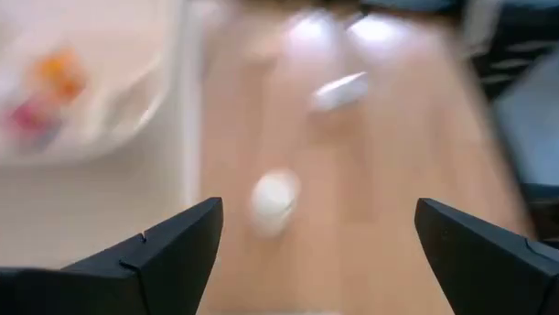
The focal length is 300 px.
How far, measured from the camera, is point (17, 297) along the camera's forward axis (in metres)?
0.037

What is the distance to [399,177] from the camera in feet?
1.208

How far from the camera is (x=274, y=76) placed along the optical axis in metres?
0.439

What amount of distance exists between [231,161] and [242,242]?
9.7 centimetres

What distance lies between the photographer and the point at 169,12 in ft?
1.234

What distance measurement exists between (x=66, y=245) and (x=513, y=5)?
2.506 ft

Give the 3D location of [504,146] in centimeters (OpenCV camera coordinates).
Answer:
(32.5, -1.5, 42.0)

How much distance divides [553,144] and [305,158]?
1.222ft

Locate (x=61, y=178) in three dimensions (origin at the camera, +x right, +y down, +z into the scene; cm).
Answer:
(-22.5, 2.1, 30.6)

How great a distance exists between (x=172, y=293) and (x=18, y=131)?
1.205 feet

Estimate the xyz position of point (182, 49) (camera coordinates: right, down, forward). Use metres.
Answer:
(-0.142, -0.157, 0.435)

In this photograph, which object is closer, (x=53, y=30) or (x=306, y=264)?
(x=306, y=264)

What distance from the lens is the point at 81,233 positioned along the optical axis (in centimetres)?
27.9

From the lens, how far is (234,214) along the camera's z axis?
0.311m

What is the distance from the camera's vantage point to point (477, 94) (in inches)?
18.79

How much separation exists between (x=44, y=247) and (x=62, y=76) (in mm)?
207

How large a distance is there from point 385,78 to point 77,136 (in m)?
0.432

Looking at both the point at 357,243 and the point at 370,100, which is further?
the point at 370,100

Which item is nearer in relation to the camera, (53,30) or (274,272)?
(274,272)

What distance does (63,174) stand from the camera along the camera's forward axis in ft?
1.009

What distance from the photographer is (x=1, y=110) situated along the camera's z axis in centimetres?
33.8
